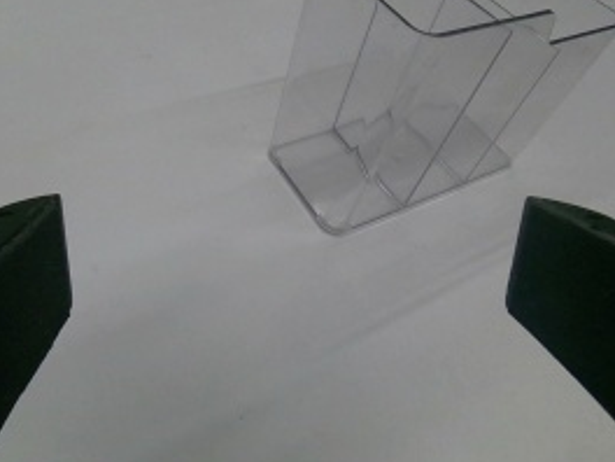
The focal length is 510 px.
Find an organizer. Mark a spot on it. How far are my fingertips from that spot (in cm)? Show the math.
Where the fingertips would meet: at (301, 223), depth ≈ 11.2 cm
Organizer: at (453, 36), depth ≈ 14.9 cm
Forward = object depth - fingertip depth = 14.9 - 11.2 = 3.7 cm
Right of the fingertips ≈ 4.8 cm
Down from the fingertips ≈ -5.5 cm
Straight-line distance = sqrt(forward^2 + right^2 + down^2) = sqrt(3.7^2 + 4.8^2 + (-5.5)^2) = 8.2 cm
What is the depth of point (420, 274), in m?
0.219
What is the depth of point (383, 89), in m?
0.169
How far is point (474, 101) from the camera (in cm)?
19.0
